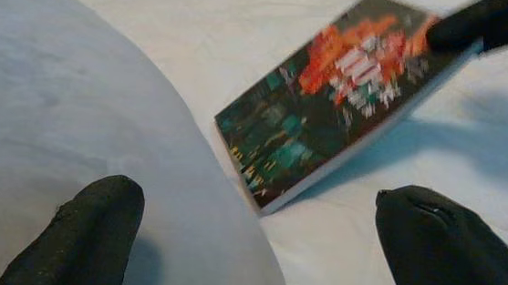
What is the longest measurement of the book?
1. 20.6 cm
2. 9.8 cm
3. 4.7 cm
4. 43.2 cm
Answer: 1. 20.6 cm
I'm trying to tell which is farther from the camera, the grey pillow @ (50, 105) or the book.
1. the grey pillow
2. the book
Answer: 2. the book
